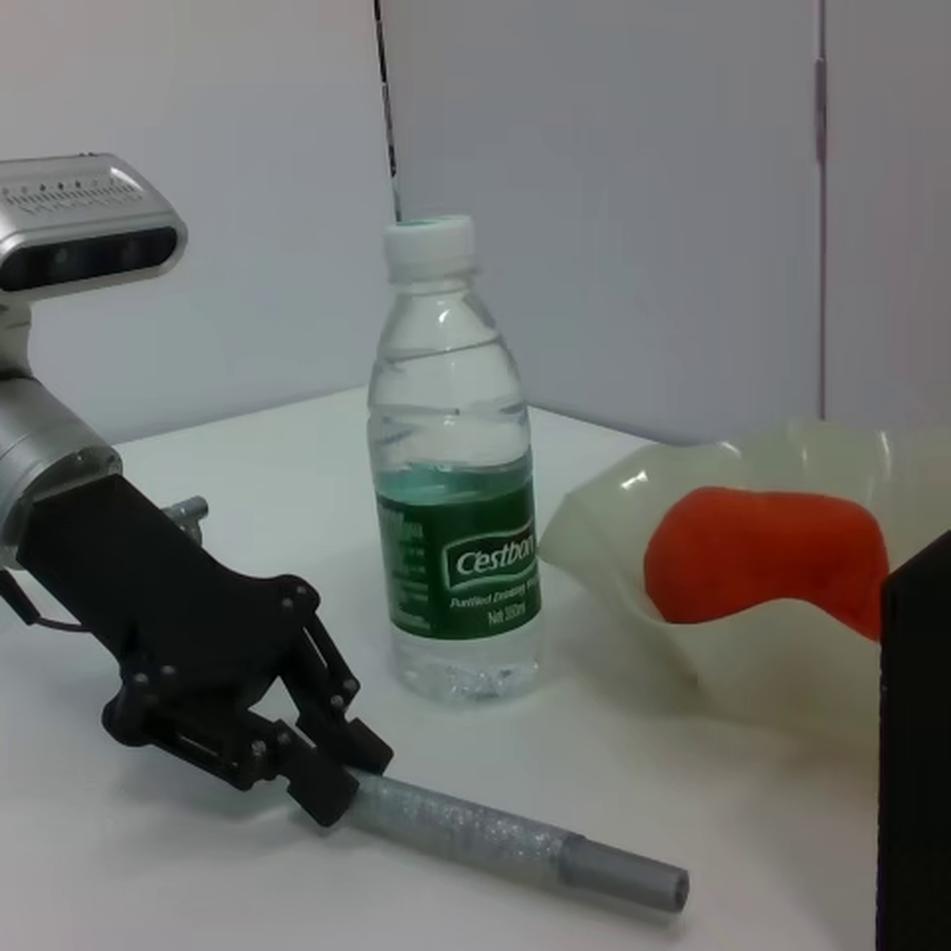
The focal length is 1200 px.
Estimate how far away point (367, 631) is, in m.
0.525
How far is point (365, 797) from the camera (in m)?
0.382
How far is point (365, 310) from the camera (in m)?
0.955
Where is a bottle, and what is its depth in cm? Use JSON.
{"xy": [450, 456], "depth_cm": 41.9}
